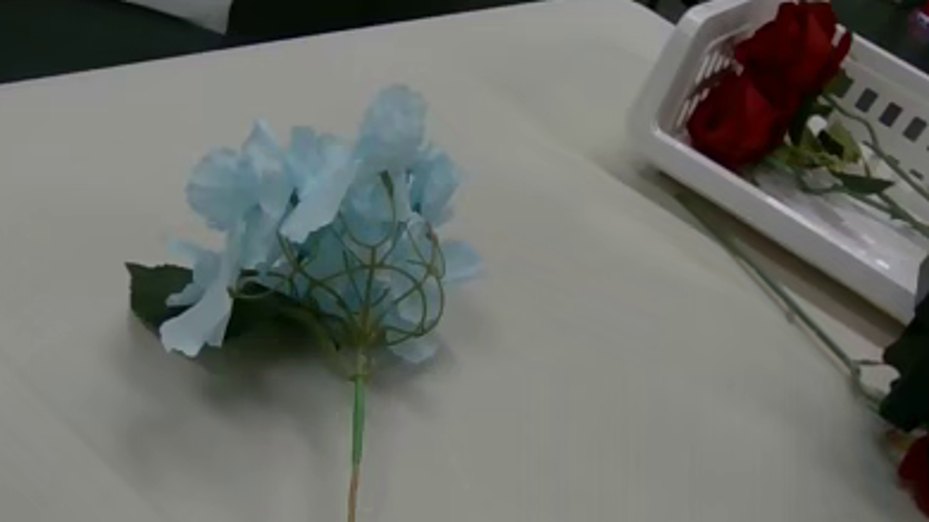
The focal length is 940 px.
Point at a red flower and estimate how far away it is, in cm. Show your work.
Pixel: (801, 48)
Edge pixels: (773, 23), (826, 81)
Apparent size = √((826 - 773)² + (81 - 23)²) = 79 px
Physical size ≈ 6.4 cm
Distance from the camera = focal length × physical size / apparent size = 940 × 6.4 / 79 = 76.2 cm
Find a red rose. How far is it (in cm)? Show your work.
Pixel: (730, 122)
Edge pixels: (700, 96), (771, 149)
Apparent size = √((771 - 700)² + (149 - 96)²) = 89 px
Physical size ≈ 7.1 cm
Distance from the camera = focal length × physical size / apparent size = 940 × 7.1 / 89 = 75.0 cm
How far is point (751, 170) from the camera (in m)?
0.76
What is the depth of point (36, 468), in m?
0.35
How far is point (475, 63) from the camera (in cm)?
77.7
